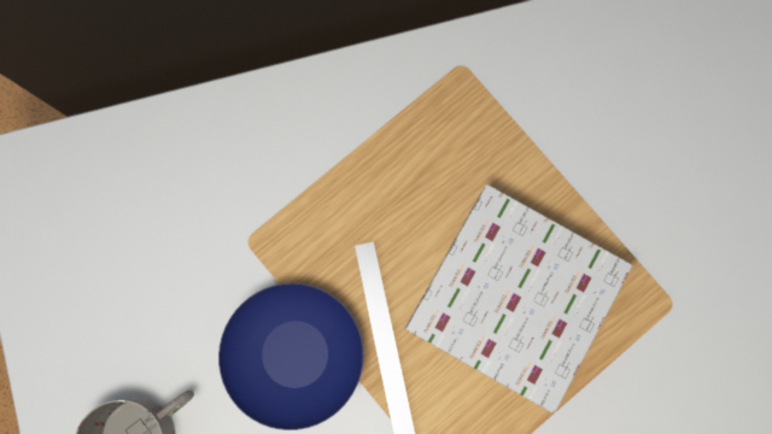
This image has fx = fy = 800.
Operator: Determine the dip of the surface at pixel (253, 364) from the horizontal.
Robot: Approx. 26 degrees.
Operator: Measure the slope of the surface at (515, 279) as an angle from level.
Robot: Approx. 0 degrees.
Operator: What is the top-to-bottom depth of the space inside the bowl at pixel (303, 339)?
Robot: Approx. 4.2 cm.
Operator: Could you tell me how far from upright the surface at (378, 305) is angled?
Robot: Approx. 90 degrees.
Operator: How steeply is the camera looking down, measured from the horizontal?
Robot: Approx. 83 degrees.
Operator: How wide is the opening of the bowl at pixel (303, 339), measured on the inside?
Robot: Approx. 16.2 cm.
